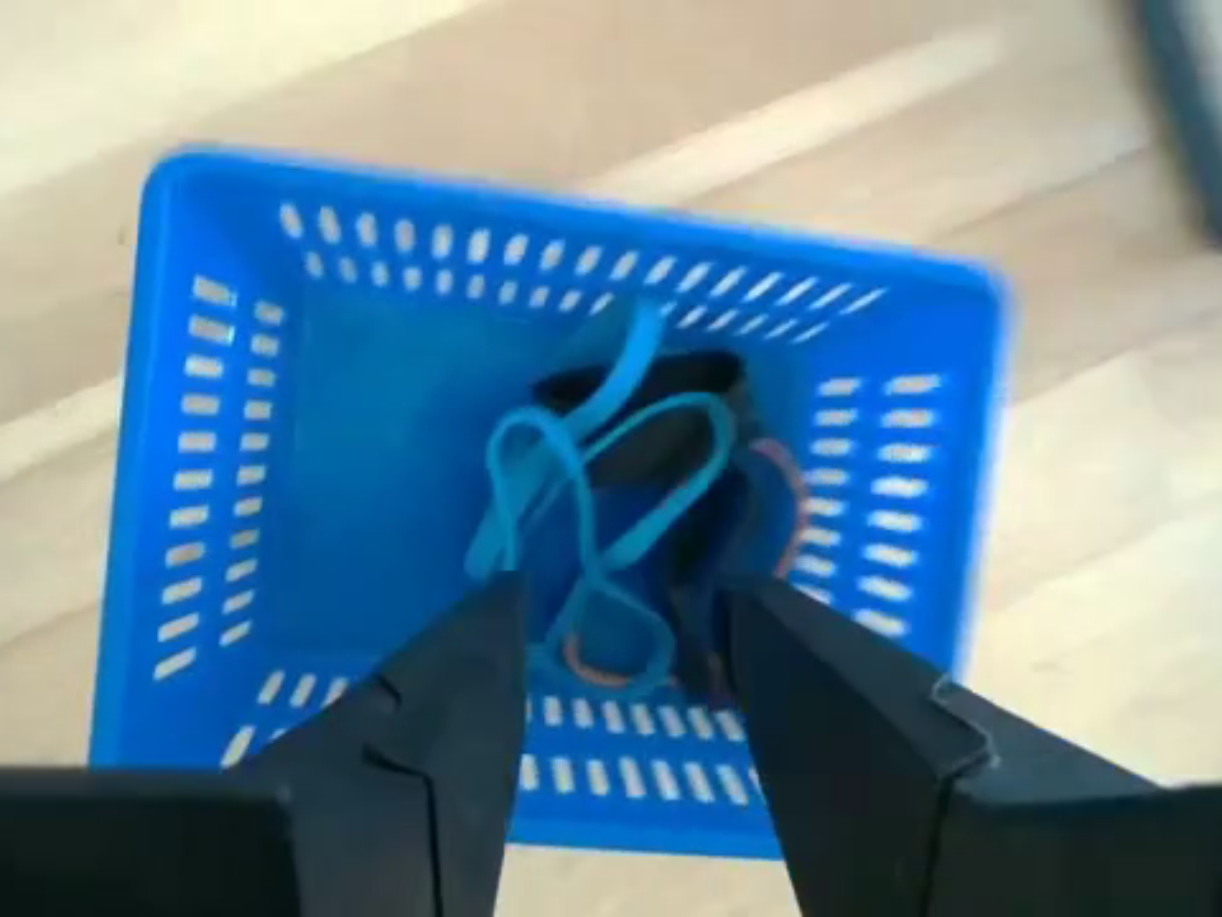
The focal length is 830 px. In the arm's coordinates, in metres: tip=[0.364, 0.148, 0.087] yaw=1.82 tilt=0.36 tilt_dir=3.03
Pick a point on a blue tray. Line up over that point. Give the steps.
Blue tray: at (202, 510)
Where the gripper would land: (547, 543)
Offset right in the picture ≈ -0.072 m
Offset up in the picture ≈ 0.010 m
Picture right, in the arm's axes = (cos(yaw), sin(yaw)) = (cos(1.82), sin(1.82)) = (-0.247, 0.969)
Picture up, in the arm's axes = (-sin(yaw), cos(yaw)) = (-0.969, -0.247)
Move = offset right · picture right + offset up · picture up = -0.072 · (-0.247, 0.969) + 0.010 · (-0.969, -0.247) = (0.008, -0.072) m
Target = tip + move = (0.364, 0.148) + (0.008, -0.072) = (0.372, 0.076) m
Length of the move = √(0.008² + (-0.072)²) = 0.072 m
Lined up to begin with (within 0.02 m)? 0.072 ≥ 0.02, so no
